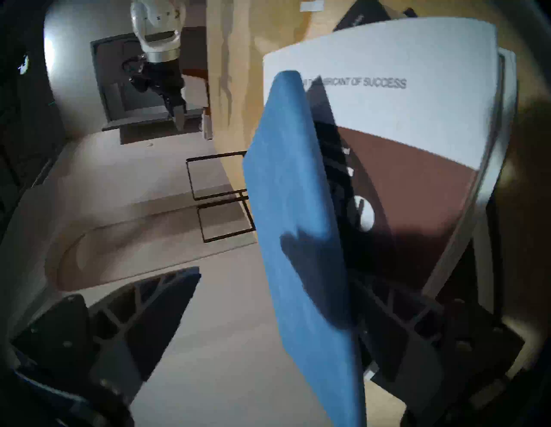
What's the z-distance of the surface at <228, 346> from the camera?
Roughly 1216mm from the viewpoint.
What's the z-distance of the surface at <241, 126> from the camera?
Roughly 488mm from the viewpoint.
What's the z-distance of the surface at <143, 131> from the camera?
Roughly 3392mm from the viewpoint.
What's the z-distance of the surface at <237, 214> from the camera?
Roughly 2080mm from the viewpoint.
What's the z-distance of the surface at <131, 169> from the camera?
Roughly 2213mm from the viewpoint.
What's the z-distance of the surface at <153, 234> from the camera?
Roughly 1821mm from the viewpoint.
